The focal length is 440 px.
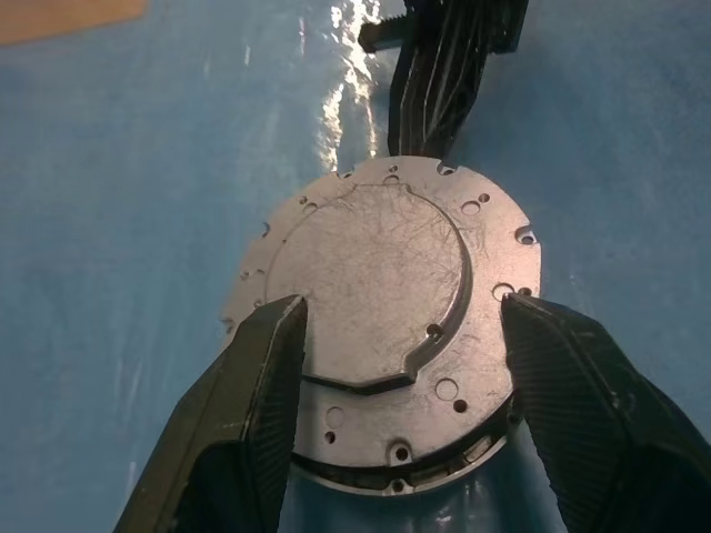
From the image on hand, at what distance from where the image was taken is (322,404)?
103 mm

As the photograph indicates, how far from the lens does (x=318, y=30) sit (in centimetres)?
25.6

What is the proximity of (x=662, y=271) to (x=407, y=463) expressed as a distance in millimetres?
120

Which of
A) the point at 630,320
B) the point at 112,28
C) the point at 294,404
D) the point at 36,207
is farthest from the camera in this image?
the point at 112,28

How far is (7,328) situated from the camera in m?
0.187

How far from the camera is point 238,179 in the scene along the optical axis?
20.7 centimetres

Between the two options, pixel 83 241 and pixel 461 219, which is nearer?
pixel 461 219

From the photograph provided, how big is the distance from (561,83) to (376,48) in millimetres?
89

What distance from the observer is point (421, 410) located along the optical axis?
0.103 metres

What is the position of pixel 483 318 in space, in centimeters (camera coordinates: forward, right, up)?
(10.9, 3.1, -1.2)

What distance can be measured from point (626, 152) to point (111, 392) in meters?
0.226

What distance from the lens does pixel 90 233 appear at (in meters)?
0.206

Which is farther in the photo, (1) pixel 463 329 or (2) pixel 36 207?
(2) pixel 36 207

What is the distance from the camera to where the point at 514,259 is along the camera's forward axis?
11.5cm

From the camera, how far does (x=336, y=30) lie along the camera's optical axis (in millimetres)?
253

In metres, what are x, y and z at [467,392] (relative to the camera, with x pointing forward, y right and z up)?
(0.102, 0.025, -0.028)

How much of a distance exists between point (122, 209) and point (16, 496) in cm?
12.4

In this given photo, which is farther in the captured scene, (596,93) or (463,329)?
(596,93)

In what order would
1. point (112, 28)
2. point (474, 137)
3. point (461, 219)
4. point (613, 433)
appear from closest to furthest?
point (613, 433), point (461, 219), point (474, 137), point (112, 28)

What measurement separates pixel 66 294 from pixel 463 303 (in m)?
0.175

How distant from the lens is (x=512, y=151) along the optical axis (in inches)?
7.40

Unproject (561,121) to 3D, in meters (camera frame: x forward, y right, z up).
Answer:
(0.192, 0.089, 0.067)
